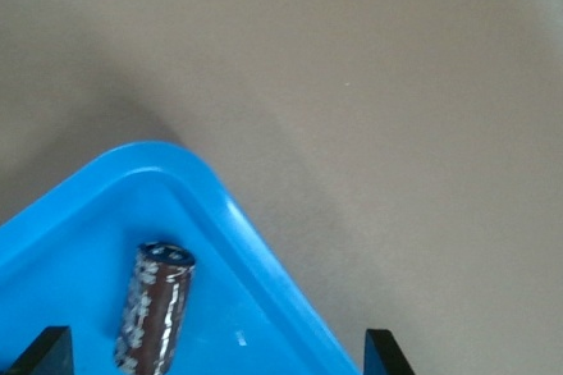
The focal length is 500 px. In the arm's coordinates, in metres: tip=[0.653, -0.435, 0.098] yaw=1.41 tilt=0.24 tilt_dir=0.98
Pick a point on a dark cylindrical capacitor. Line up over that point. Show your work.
Dark cylindrical capacitor: at (164, 265)
Spot straight below the gripper: (193, 271)
Offset right in the picture ≈ -0.013 m
Offset up in the picture ≈ 0.006 m
Picture right, in the arm's axes = (cos(yaw), sin(yaw)) = (cos(1.41), sin(1.41)) = (0.160, 0.987)
Picture up, in the arm's axes = (-sin(yaw), cos(yaw)) = (-0.987, 0.160)
Move = offset right × picture right + offset up × picture up = -0.013 × (0.160, 0.987) + 0.006 × (-0.987, 0.160) = (-0.008, -0.012) m
Goal = tip + move = (0.653, -0.435) + (-0.008, -0.012) = (0.645, -0.447) m
Distance to move = √((-0.008)² + (-0.012)²) = 0.014 m
Lined up already (within 0.02 m)? 0.014 < 0.02, so yes
